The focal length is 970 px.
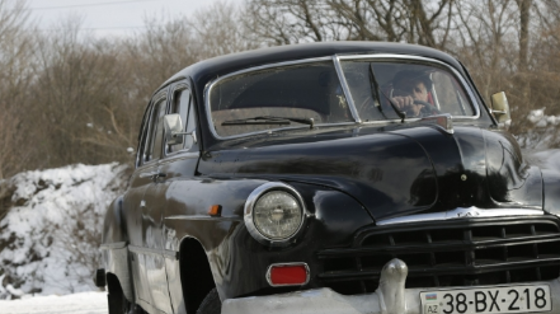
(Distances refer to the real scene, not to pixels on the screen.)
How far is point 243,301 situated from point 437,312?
81cm

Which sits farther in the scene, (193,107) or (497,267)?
(193,107)

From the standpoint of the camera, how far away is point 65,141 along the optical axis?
4036cm

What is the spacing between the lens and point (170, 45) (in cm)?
4471

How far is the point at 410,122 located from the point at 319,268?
145cm

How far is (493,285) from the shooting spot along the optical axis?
13.4ft

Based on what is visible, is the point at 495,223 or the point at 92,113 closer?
the point at 495,223

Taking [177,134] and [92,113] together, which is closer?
[177,134]

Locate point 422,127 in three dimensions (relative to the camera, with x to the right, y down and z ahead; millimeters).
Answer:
(684, -141, 4651)

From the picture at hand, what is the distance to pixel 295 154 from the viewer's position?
4742mm

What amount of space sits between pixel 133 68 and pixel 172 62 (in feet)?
18.9

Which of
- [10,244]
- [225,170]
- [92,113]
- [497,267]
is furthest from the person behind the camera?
[92,113]

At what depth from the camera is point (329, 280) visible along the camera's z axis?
13.3 feet

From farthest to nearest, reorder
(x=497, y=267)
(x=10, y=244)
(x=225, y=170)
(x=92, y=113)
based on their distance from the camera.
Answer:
(x=92, y=113)
(x=10, y=244)
(x=225, y=170)
(x=497, y=267)

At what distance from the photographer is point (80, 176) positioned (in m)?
33.7

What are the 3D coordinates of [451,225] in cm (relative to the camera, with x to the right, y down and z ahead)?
(73, 29, 411)

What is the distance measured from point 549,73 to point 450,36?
9123mm

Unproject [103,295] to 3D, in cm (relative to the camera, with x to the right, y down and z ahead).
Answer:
(-261, 205, 1448)

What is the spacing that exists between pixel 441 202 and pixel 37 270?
90.3 feet

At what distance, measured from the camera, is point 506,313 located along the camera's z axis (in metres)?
4.08

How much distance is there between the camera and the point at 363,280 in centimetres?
407

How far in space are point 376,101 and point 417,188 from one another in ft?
4.23

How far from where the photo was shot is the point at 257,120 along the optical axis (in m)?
5.43
